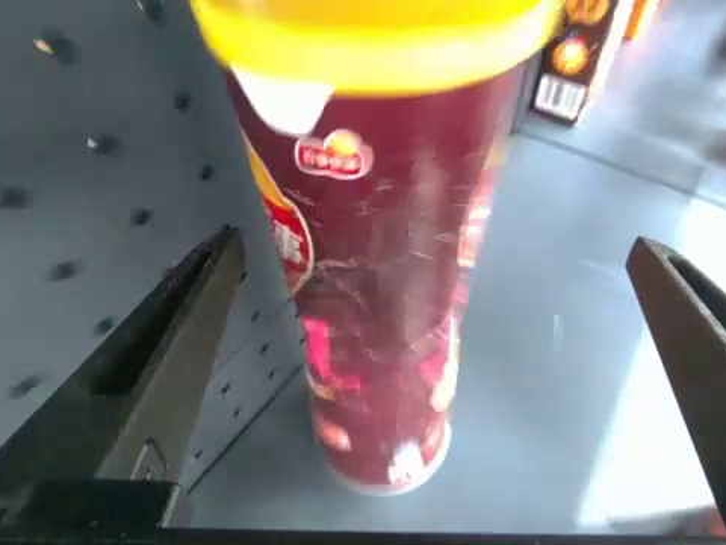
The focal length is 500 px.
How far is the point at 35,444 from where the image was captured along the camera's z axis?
0.072m

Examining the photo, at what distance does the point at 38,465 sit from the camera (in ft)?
0.227

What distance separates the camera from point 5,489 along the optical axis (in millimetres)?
66

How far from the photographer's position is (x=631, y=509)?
231mm

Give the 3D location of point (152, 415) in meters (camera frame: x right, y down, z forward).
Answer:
(-0.034, 0.023, 0.082)

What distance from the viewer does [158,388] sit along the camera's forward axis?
0.276ft

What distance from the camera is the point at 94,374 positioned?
83mm

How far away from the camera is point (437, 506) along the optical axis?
23.0 centimetres

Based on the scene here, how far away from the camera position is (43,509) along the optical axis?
0.064 m

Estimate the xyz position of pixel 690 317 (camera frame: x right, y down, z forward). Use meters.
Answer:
(0.066, 0.009, 0.094)
